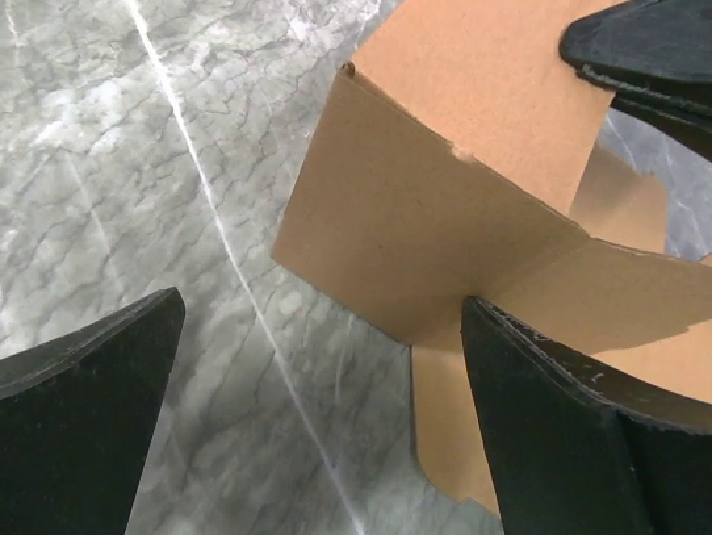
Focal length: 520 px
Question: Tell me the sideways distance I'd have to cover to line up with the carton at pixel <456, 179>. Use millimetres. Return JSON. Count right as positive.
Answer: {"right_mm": 32}

